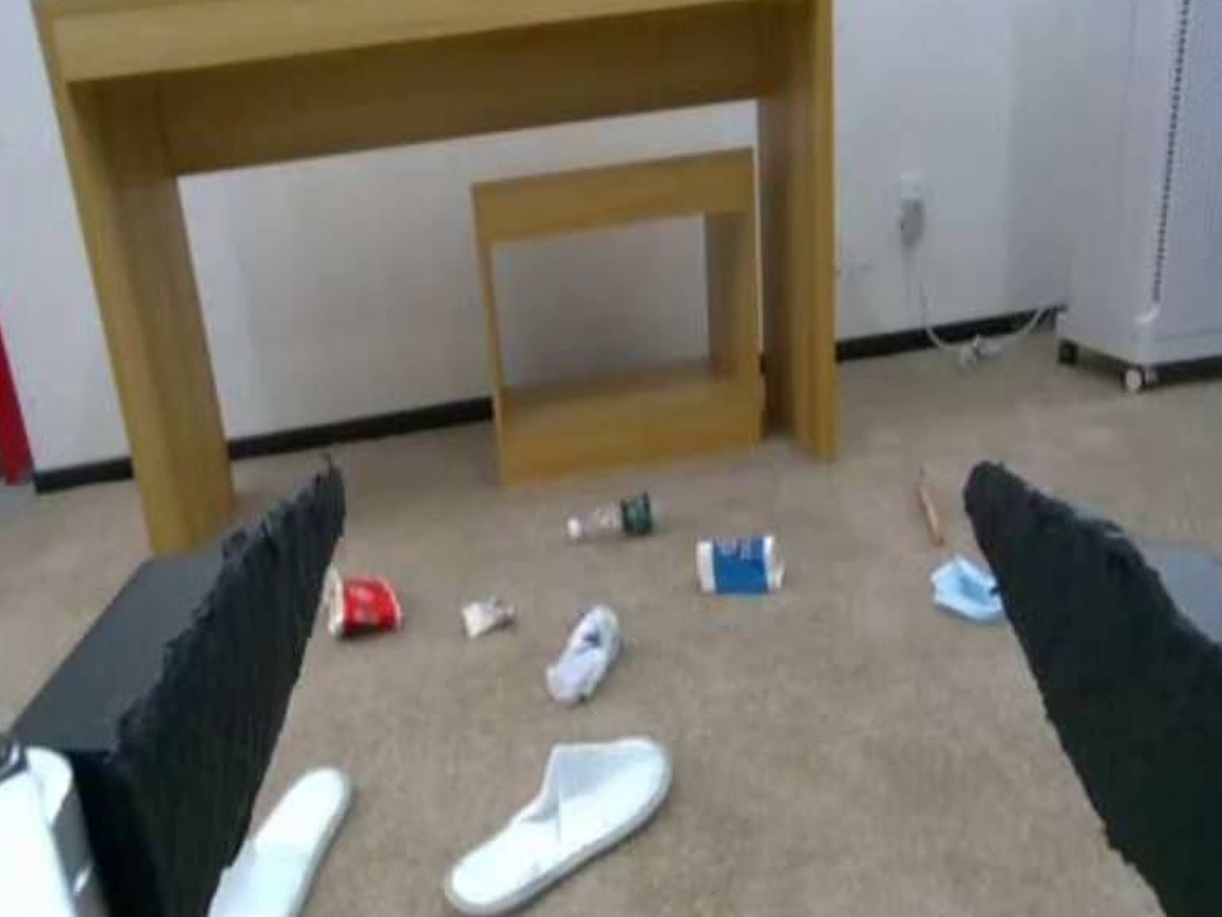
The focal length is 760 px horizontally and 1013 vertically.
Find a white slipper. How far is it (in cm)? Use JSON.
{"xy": [599, 794], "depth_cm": 78.2}
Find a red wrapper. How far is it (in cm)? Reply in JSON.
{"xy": [361, 604], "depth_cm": 116.1}
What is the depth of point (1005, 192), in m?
2.10
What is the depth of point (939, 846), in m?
0.72
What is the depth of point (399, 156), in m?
1.92
